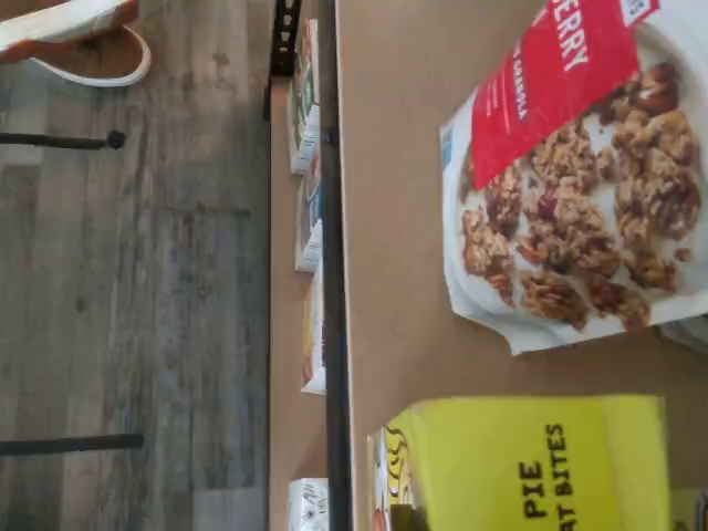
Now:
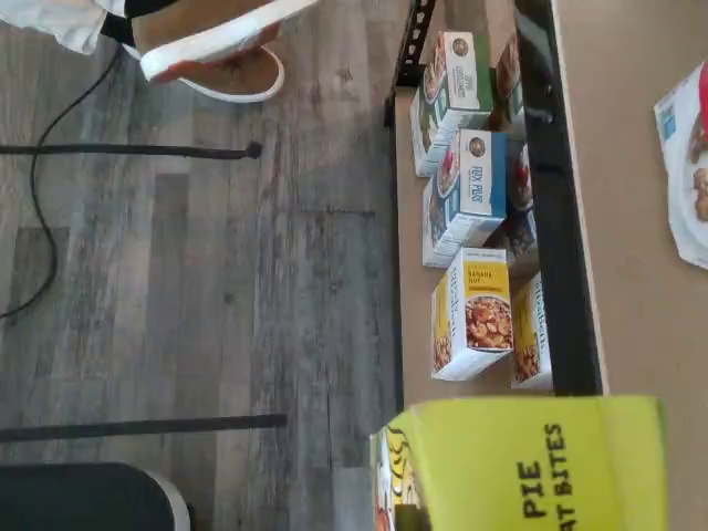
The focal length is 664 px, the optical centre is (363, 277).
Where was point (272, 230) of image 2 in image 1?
[134, 230]
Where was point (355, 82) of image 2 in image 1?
[232, 69]
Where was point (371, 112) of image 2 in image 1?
[248, 102]
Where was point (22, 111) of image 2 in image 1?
out of view
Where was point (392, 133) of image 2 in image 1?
[268, 126]
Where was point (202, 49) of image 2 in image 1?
[49, 27]
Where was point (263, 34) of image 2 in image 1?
[120, 14]
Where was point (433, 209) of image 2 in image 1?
[302, 211]
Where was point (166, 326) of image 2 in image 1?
[7, 337]
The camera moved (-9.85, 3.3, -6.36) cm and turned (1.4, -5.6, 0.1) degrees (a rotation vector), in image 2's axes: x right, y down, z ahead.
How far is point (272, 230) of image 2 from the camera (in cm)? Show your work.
In image 1: (134, 230)
Lens distortion: small
Without the rotation = (134, 230) rotated by (-1.4, 5.6, -0.1) degrees = (205, 248)
Disparity in x = 205 - 272 = -67 px
Pixels from centre = 205 - 363 = -158 px
Depth = (focal length * move right - pixels from centre * move ahead) / disparity = (664 * (-9.85) - (-158) * (-6.36)) / (-67) = (-6540.4 - 1004.88) / (-67) = -7545.28 / (-67) = 112.6 cm
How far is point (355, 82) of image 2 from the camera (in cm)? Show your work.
In image 1: (232, 69)
Lens distortion: small
Without the rotation = (232, 69) rotated by (-1.4, 5.6, -0.1) degrees = (299, 90)
Disparity in x = 299 - 355 = -56 px
Pixels from centre = 299 - 363 = -64 px
Depth = (focal length * move right - pixels from centre * move ahead) / disparity = (664 * (-9.85) - (-64) * (-6.36)) / (-56) = (-6540.4 - 407.04) / (-56) = -6947.44 / (-56) = 124.1 cm
